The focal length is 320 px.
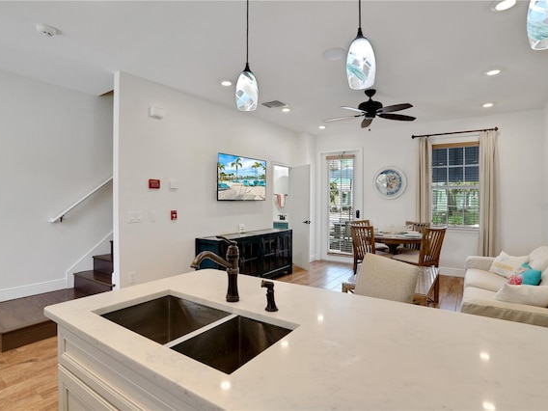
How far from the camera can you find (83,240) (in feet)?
13.7

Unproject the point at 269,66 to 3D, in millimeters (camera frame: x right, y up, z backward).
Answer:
(-52, 1517, -3432)

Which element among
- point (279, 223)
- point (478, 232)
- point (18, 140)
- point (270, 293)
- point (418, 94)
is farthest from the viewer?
point (279, 223)

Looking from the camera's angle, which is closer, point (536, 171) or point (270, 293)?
point (270, 293)

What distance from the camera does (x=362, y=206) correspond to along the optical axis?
21.6 feet

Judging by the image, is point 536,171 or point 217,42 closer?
point 217,42

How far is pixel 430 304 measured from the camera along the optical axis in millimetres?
3988

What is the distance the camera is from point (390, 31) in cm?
276

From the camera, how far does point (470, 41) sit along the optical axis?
2940mm

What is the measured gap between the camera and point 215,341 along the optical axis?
4.11 feet

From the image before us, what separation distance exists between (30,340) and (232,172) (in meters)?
3.20

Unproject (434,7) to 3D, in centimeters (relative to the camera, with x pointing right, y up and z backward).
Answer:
(121, 150, -243)

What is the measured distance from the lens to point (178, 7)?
2375 millimetres

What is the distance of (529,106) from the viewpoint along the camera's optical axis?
4.95 meters

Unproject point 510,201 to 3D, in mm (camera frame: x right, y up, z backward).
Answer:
(3869, 70, -5299)

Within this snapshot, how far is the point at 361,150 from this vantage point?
659 cm

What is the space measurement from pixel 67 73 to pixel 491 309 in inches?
182

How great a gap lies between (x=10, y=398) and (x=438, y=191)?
6.37m

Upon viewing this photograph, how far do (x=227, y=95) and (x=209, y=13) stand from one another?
6.38 ft

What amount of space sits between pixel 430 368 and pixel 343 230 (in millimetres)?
6176

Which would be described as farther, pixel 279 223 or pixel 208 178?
pixel 279 223

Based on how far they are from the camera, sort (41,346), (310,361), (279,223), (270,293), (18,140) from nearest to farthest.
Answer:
(310,361) → (270,293) → (41,346) → (18,140) → (279,223)

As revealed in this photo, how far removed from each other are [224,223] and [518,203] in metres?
4.75
